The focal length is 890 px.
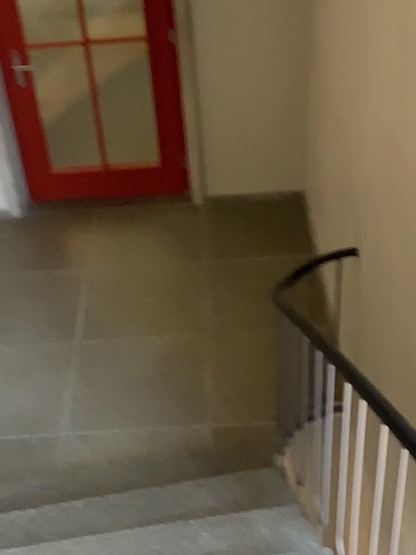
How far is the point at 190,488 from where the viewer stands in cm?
382

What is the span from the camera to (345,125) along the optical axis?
406 centimetres

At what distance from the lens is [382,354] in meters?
3.39

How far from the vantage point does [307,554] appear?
312 centimetres

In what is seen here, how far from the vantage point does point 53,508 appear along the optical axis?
3.80m

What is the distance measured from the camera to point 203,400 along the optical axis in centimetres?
450

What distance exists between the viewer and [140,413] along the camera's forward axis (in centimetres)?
447

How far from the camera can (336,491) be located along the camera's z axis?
289 centimetres
